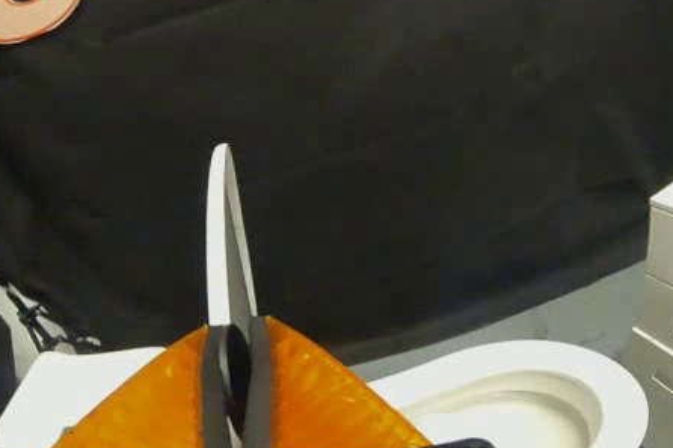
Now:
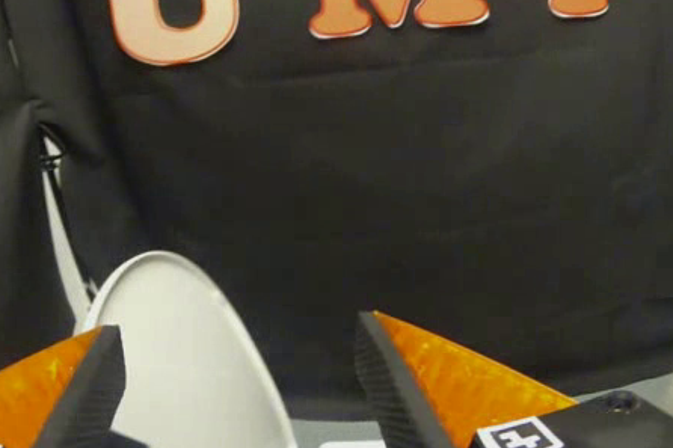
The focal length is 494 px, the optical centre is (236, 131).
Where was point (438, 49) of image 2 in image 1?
out of view
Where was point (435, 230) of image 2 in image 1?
[339, 156]
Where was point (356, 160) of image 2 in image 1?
[238, 100]
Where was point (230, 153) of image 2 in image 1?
[107, 118]
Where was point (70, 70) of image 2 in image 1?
out of view
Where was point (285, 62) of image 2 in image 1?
[140, 12]
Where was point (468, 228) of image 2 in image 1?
[373, 148]
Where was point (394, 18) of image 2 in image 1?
out of view
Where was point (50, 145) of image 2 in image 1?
out of view
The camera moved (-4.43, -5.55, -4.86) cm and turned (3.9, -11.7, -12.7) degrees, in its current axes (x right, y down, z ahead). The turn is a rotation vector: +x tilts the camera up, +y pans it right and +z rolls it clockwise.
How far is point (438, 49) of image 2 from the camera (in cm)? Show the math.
Same point in image 1: out of view, so can't triangulate
Depth ≈ 99.5 cm
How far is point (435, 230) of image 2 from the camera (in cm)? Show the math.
Same point in image 1: (339, 156)
Lens distortion: too large to triangulate
Depth ≈ 106.5 cm
